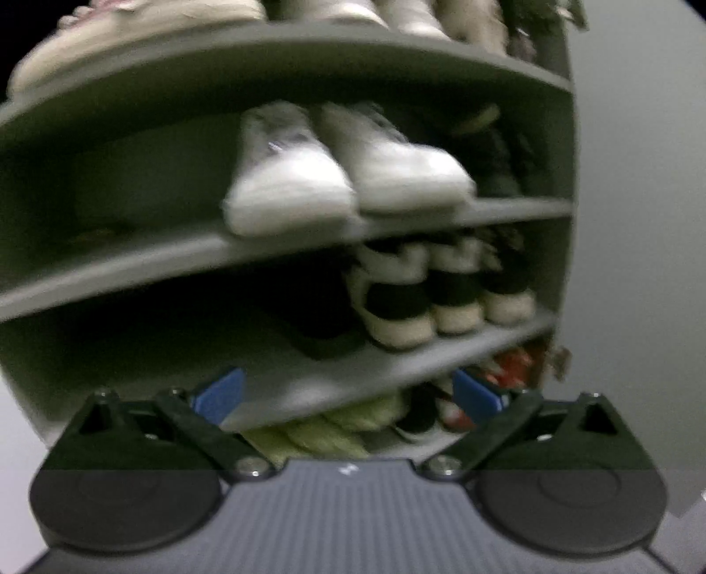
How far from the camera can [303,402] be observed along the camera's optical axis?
1.102ft

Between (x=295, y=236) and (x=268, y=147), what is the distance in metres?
0.088

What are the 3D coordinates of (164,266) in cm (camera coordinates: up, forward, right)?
(2.2, 23.3, -15.2)

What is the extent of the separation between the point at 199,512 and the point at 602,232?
49.6 centimetres

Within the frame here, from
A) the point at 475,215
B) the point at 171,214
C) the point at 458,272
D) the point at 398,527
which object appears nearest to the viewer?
the point at 398,527

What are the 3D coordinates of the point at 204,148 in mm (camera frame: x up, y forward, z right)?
(247, 476, -251)

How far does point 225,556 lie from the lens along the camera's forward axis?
36 millimetres

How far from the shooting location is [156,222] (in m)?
0.484

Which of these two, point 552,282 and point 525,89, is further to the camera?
point 552,282

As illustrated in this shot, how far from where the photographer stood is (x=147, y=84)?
22.2cm

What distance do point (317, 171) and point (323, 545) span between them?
23.6 cm

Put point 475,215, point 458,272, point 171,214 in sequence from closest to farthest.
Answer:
1. point 475,215
2. point 458,272
3. point 171,214

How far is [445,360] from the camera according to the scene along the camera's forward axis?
0.392 metres

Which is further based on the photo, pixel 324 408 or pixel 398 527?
pixel 324 408

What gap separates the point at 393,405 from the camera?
16.02 inches

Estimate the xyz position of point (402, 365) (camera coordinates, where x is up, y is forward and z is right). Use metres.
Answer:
(-0.085, 0.384, 0.058)

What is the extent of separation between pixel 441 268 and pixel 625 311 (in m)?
0.279

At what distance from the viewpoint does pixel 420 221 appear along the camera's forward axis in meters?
0.307

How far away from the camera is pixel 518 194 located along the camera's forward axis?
381 mm

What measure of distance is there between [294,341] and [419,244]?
20.6cm

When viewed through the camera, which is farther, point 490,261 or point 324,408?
point 490,261

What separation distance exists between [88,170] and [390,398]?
24.49 inches

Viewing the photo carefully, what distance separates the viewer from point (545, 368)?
490 mm
